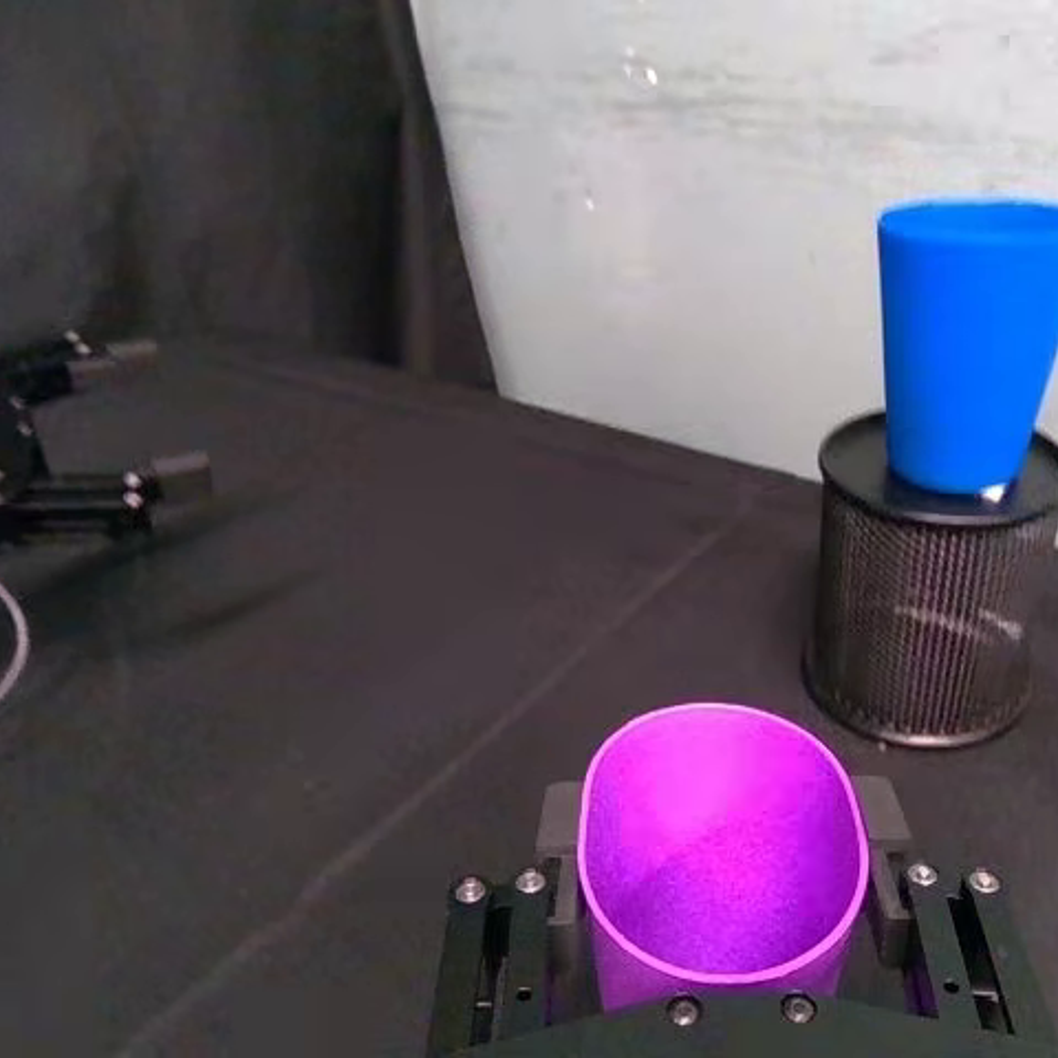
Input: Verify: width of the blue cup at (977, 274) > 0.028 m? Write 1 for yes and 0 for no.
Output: 1
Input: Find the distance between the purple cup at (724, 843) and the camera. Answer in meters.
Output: 0.17 m
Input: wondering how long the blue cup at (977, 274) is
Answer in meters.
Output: 0.09 m
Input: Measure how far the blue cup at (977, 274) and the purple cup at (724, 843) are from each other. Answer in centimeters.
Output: 17 cm
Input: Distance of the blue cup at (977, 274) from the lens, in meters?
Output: 0.24 m
